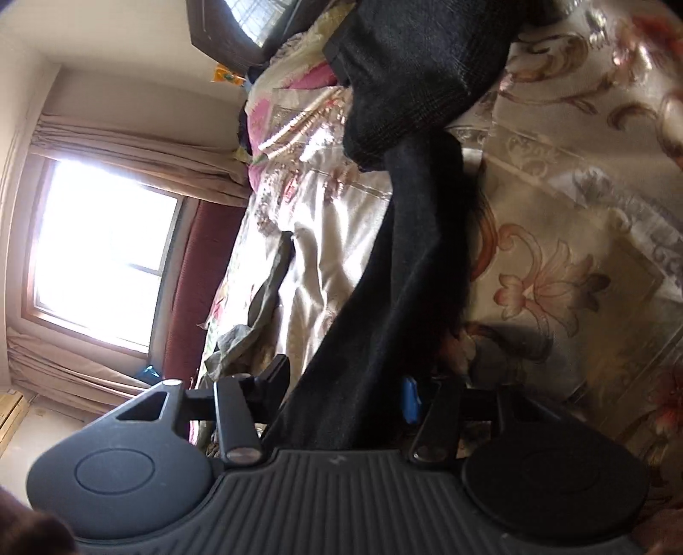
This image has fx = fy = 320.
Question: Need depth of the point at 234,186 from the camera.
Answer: ~2.04 m.

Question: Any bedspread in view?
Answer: Yes.

